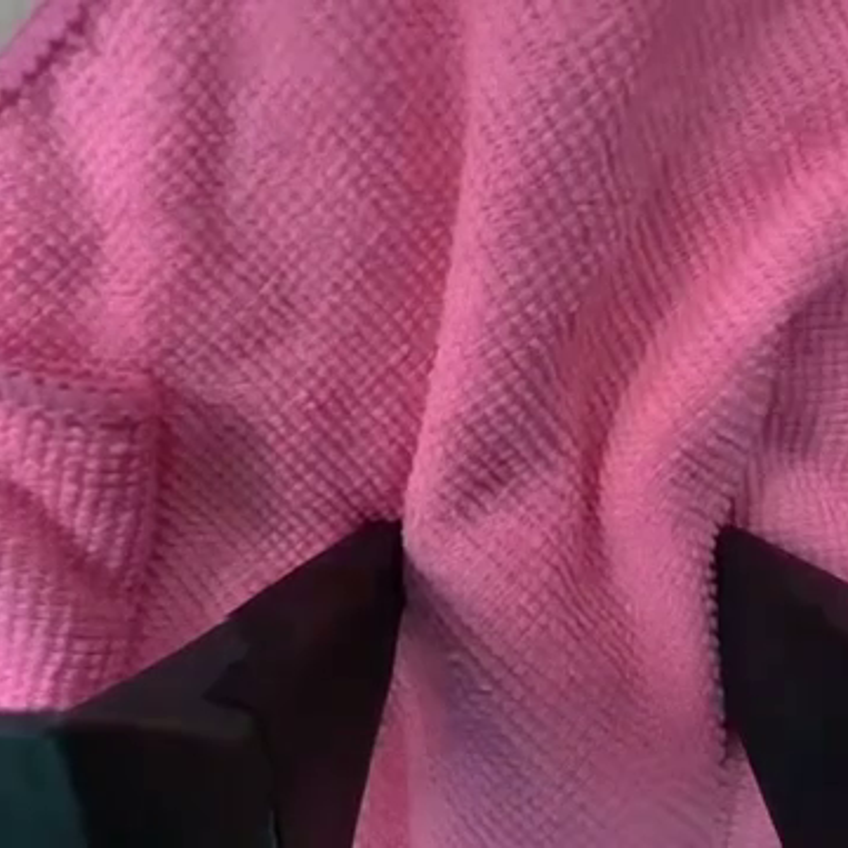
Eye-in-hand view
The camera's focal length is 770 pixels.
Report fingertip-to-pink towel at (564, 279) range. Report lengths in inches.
1.7

